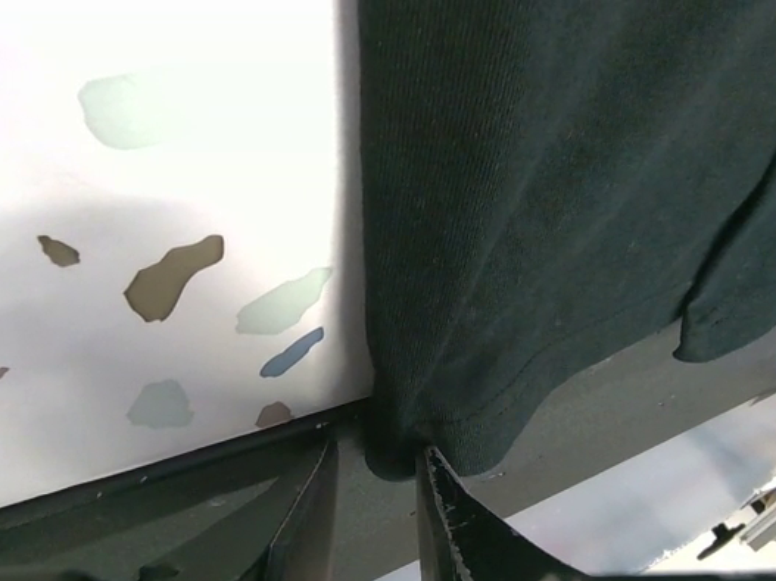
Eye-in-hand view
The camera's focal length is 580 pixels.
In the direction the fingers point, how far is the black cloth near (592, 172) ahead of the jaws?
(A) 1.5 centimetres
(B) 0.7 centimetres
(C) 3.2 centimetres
C
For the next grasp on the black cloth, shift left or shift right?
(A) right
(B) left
A
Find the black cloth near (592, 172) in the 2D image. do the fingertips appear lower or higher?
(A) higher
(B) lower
B
